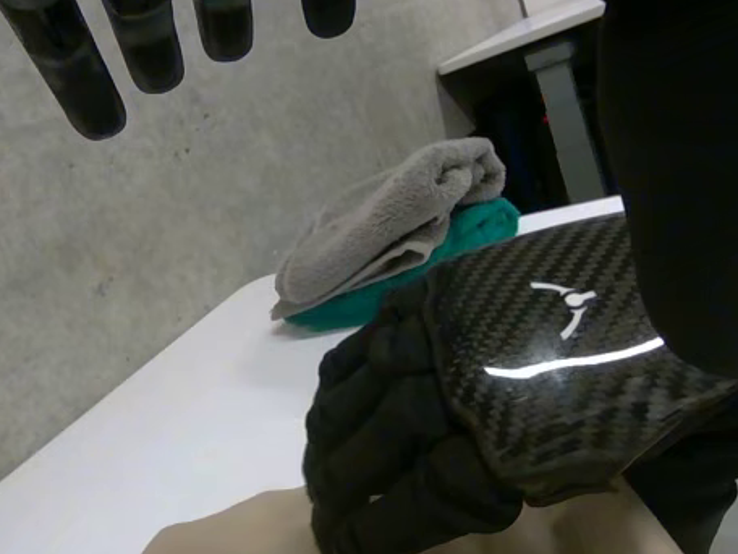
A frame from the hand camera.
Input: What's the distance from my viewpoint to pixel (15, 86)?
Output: 679 mm
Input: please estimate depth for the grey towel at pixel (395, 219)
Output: 527 mm
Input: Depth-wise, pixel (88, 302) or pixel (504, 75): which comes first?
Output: pixel (88, 302)
